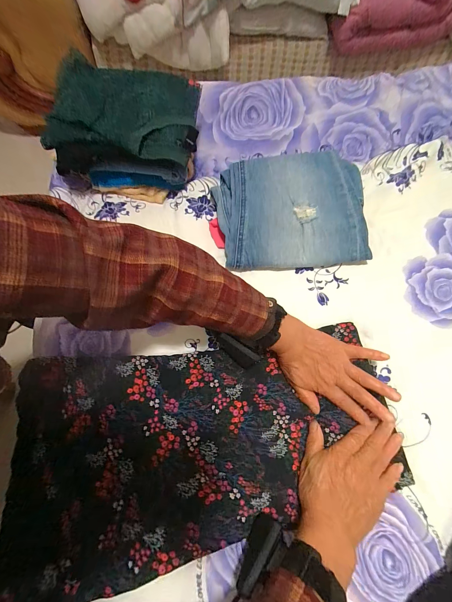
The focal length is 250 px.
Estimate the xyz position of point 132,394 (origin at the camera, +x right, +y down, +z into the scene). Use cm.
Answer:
(-12.4, 12.3, 33.3)

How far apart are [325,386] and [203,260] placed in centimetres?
24.0

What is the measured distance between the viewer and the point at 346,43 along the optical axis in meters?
1.04

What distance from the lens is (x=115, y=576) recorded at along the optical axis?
0.850 ft

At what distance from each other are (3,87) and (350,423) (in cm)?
172.9

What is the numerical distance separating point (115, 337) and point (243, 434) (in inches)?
8.88

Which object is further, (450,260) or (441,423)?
(450,260)

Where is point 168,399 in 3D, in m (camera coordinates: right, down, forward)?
(-0.075, 0.129, 0.330)

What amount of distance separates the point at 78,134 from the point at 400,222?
581mm

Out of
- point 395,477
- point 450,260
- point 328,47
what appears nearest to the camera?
point 395,477

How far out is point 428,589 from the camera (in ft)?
0.91

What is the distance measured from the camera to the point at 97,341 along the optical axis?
37.8 centimetres

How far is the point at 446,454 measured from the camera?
333 mm

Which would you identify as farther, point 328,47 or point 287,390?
point 328,47

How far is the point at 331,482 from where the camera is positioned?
29.5cm

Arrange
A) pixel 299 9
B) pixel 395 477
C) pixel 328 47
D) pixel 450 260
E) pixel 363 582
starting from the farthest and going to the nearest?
pixel 328 47 → pixel 299 9 → pixel 450 260 → pixel 395 477 → pixel 363 582

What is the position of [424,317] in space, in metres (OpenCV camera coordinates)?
(0.316, 0.026, 0.402)

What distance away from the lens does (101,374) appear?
34.8cm

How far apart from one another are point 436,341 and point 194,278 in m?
0.39

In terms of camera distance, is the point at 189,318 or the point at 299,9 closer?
the point at 189,318

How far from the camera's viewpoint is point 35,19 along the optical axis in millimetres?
903

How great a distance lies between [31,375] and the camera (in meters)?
0.35

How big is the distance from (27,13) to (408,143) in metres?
1.34
